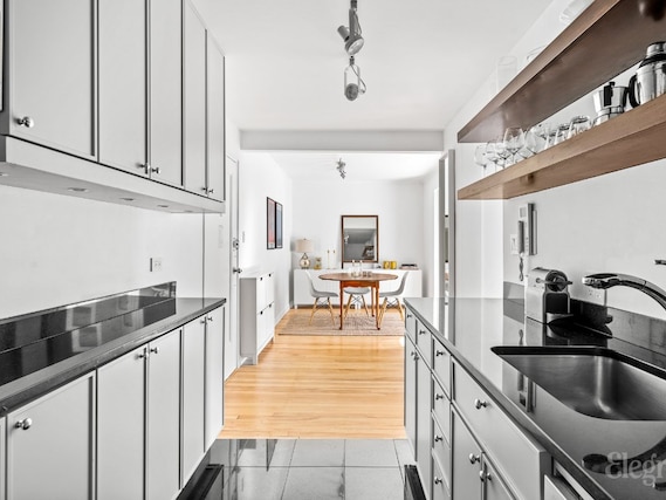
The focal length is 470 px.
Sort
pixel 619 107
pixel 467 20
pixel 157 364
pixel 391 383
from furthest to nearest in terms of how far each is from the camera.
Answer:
pixel 391 383
pixel 467 20
pixel 157 364
pixel 619 107

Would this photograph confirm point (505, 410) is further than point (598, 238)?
No

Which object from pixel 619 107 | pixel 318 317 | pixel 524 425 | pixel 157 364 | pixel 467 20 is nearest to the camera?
pixel 524 425

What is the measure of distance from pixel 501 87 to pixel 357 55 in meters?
1.12

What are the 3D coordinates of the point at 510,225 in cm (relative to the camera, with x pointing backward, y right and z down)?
(-278, 106, -15)

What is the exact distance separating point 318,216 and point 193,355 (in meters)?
6.86

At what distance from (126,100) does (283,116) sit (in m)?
2.73

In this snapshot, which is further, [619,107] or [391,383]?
[391,383]

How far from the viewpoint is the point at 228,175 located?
4524mm

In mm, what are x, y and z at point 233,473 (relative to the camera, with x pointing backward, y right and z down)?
(-2572, -536, 1208)

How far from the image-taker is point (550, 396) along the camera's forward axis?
999mm

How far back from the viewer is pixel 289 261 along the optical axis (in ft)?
28.6

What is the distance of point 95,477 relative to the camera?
1.39 m

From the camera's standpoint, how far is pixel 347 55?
2.99m

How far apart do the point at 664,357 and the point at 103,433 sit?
168 cm

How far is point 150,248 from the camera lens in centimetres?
264

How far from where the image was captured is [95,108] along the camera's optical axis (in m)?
1.51

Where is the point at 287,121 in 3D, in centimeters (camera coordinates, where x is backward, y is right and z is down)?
(-449, -43, -122)

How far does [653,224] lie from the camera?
59.5 inches

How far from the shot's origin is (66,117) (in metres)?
1.36

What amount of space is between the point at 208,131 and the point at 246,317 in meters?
2.58

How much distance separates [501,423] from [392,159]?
5801 mm

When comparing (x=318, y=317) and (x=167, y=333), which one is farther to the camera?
(x=318, y=317)
